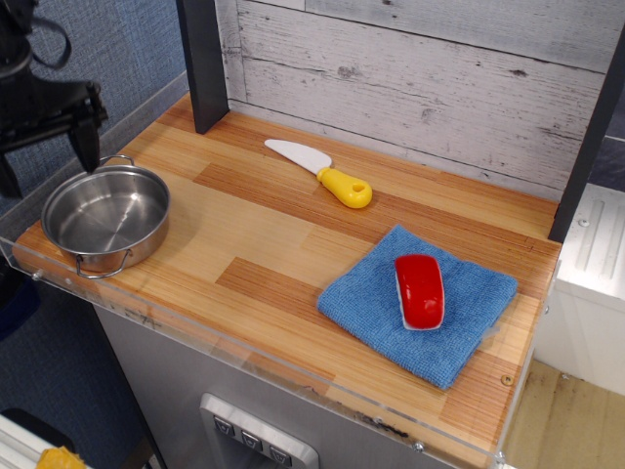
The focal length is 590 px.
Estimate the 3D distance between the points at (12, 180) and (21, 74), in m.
0.084
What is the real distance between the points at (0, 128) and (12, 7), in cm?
8.6
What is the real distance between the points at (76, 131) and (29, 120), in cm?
3.1
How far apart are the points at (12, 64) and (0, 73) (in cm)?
0.9
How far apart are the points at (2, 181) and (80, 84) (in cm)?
8.4
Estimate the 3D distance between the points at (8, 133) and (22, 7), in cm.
9.4
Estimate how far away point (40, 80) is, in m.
0.398
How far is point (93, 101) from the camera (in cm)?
40.5
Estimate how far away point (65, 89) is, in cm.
39.5
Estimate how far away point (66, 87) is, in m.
0.396
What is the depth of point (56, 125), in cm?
40.0
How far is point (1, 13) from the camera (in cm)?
32.2
